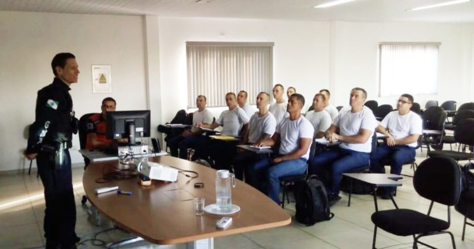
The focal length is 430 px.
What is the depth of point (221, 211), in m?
2.486
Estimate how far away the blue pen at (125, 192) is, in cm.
292.2
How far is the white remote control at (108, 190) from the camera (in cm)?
295.9
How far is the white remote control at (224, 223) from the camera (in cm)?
225.4
